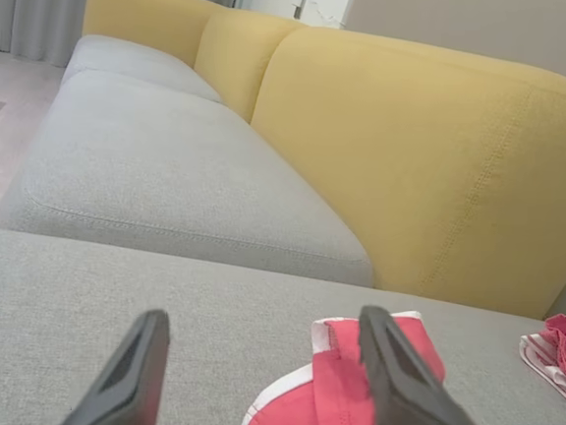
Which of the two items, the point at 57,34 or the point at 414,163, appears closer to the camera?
the point at 414,163

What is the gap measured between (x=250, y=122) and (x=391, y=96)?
0.88 m

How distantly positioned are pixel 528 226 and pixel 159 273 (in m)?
0.57

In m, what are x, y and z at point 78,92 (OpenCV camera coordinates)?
(-0.482, -0.279, 1.153)

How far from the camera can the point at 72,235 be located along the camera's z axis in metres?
0.59

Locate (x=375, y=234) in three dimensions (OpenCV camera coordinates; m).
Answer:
(0.165, 0.041, 0.869)

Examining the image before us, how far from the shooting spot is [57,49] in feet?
11.21

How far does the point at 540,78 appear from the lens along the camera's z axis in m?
0.73

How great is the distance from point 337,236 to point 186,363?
1.686 feet

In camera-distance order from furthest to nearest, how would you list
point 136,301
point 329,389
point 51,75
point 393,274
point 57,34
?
point 57,34, point 51,75, point 393,274, point 136,301, point 329,389

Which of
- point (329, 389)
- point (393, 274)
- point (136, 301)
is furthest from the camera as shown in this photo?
point (393, 274)

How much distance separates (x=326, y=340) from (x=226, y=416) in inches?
3.10

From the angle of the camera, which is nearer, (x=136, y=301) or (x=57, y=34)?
(x=136, y=301)

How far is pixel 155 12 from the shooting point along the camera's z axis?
2.71 metres

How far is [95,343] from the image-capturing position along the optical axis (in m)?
0.30

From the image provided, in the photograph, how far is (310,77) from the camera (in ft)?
4.29

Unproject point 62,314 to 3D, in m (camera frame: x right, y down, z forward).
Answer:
(-0.155, 0.071, 0.323)

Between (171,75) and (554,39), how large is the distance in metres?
1.35

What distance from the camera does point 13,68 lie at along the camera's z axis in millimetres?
2955

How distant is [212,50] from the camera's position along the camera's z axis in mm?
2403

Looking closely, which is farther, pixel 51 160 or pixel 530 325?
pixel 51 160

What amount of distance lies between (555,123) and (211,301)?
56.8cm

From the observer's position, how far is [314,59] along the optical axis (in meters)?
1.31
